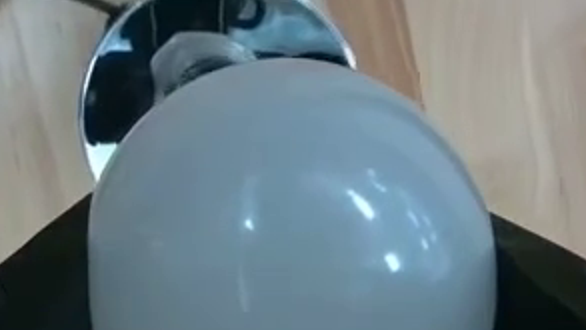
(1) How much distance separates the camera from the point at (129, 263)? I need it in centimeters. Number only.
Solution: 7.8
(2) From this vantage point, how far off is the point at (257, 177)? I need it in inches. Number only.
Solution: 3.1
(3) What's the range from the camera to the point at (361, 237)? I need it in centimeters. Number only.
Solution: 7.8
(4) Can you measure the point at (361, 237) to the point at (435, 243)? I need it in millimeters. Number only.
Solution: 9
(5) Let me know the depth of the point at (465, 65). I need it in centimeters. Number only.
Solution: 24.8
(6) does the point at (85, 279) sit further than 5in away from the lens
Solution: Nope.
